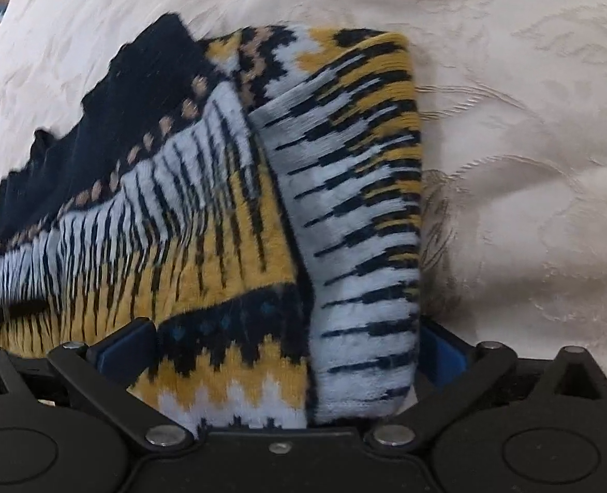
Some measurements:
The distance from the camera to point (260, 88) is 154 mm.
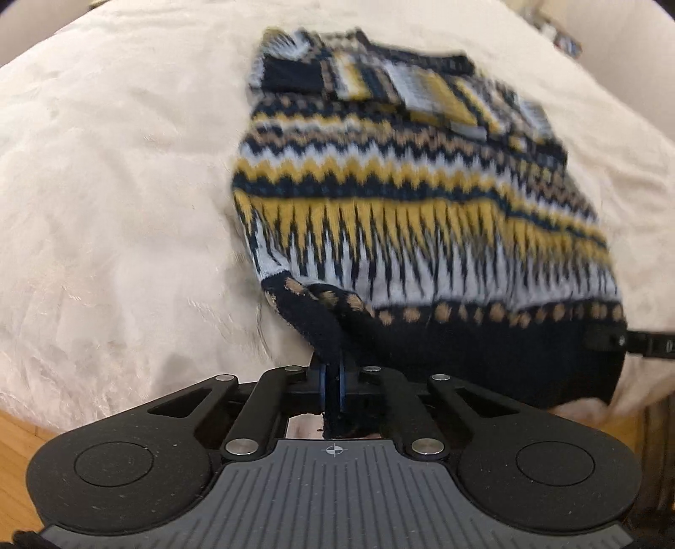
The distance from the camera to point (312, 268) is 203 mm.
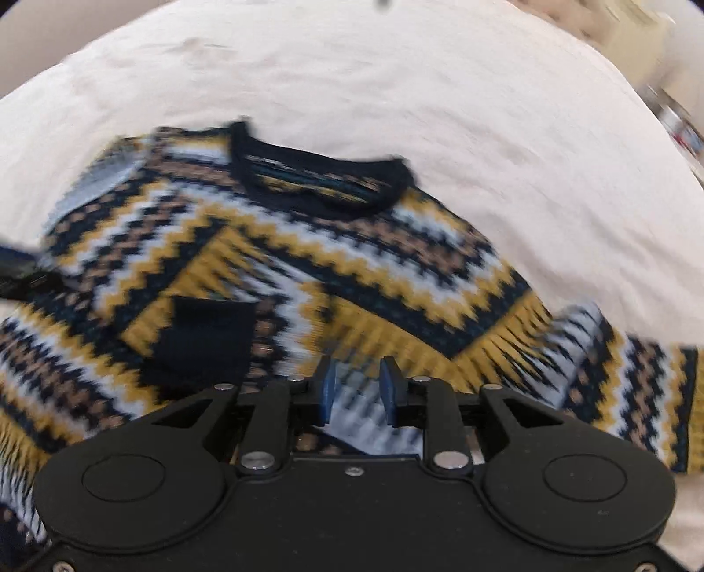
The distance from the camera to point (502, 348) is 209 mm.
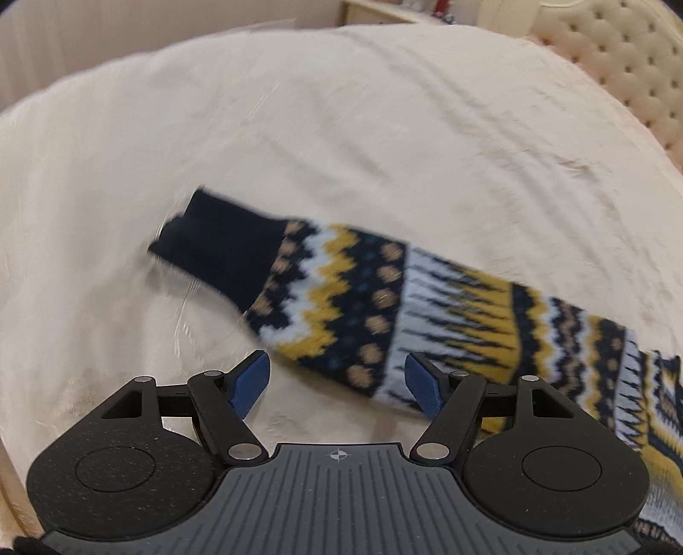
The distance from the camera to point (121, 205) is 177 mm.
